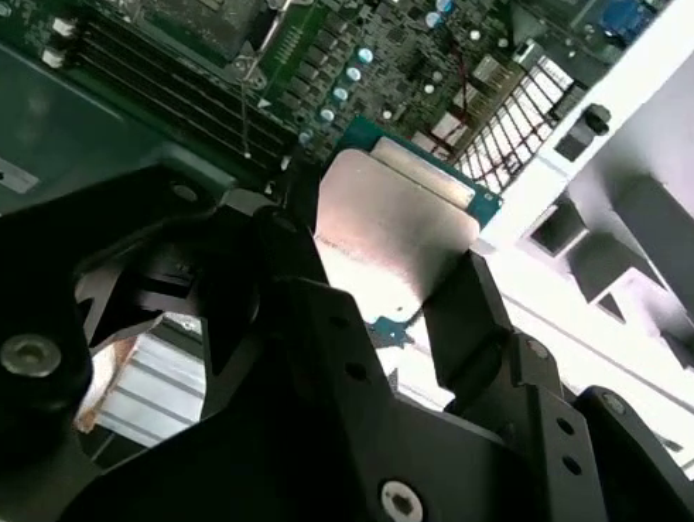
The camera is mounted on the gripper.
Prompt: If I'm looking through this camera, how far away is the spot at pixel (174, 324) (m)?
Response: Approximately 0.464m

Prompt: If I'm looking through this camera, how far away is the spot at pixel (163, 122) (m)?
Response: Approximately 0.351m

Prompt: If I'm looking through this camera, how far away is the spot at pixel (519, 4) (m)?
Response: Approximately 0.303m

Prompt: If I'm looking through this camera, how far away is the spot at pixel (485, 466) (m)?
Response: Approximately 0.085m

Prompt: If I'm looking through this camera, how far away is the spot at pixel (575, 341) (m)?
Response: Approximately 0.438m

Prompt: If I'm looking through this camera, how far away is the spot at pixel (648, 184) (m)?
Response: Approximately 0.355m

